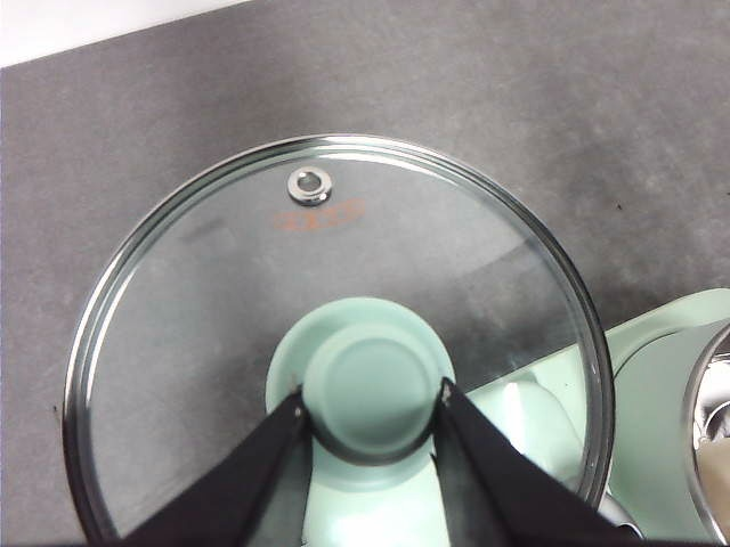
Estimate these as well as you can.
Find how much deeper the point at x=461, y=364 is than the point at x=492, y=196 in this image. Answer in cm. Roughly is fine. Write numbers in words.
twenty-two centimetres

i need the depth for the point at x=532, y=27
Answer in cm. Roughly is fine. Write numbers in words.
forty-eight centimetres

What is the distance between the point at x=627, y=351 and the point at x=192, y=523, measured point to point in cm? Roughly is fine. Write numbers in words.
thirty-four centimetres

What is the depth value of the point at x=289, y=157 in cm? Roughly is fine. Write numbers in words.
sixteen centimetres

What's the distance from my viewpoint to the point at x=627, y=351 in cm? Roughly is fine. Write numbers in words.
thirty-five centimetres

Give me the range from the camera to the point at x=265, y=290. Answer in cm. Roughly is fine. Write numbers in words.
eighteen centimetres

Would you say the point at x=192, y=523 sits under 20 centimetres away from the camera?
yes

I want to know how far the point at x=492, y=196 is from the point at x=265, y=290. Answer in cm. Roughly is fine. Write numbers in words.
eight centimetres

